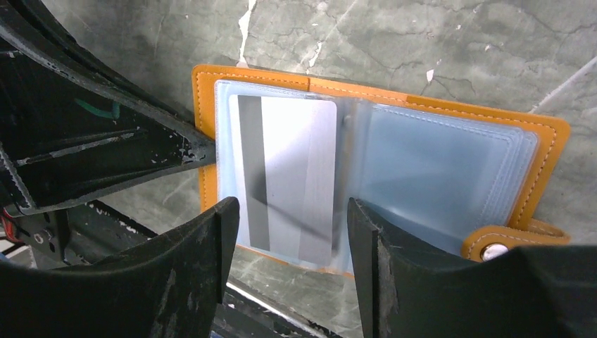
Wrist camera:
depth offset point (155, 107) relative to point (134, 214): -3.1 in
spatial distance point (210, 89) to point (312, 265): 4.2 in
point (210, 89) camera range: 5.9 in
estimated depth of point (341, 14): 4.9 in
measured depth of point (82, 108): 5.1 in
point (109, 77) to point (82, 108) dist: 0.7 in
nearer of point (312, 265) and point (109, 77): point (109, 77)
